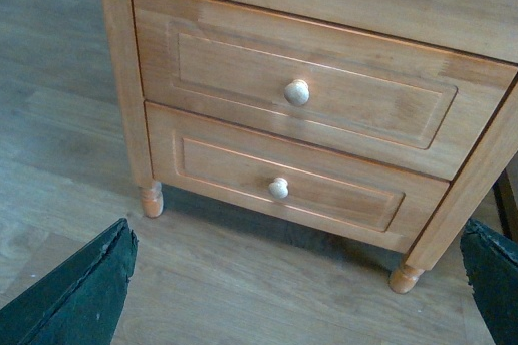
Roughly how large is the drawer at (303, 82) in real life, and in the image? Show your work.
Real size ≈ 36.3 cm
Edge pixels: (138, 45), (485, 123)
Size in pixels = √((485 − 138)² + (123 − 45)²) = 356 px
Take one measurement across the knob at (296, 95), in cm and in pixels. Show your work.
Real size ≈ 2.6 cm
Edge pixels: (296, 79), (296, 105)
Size in pixels = 105 − 79 = 26 px
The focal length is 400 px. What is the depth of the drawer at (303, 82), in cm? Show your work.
Distance = focal length × real size ÷ size in pixels = 400 × 36.3 ÷ 356 = 40.8 cm
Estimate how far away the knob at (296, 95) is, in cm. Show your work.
Distance = focal length × real size ÷ size in pixels = 400 × 2.6 ÷ 26 = 40.0 cm
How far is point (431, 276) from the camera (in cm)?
63.7
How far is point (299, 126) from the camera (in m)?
0.446
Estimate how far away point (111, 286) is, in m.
0.086
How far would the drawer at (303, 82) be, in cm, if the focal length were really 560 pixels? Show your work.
Distance = focal length × real size ÷ size in pixels = 560 × 36.3 ÷ 356 = 57.1 cm
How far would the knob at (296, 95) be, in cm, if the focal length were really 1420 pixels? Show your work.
Distance = focal length × real size ÷ size in pixels = 1420 × 2.6 ÷ 26 = 142.0 cm
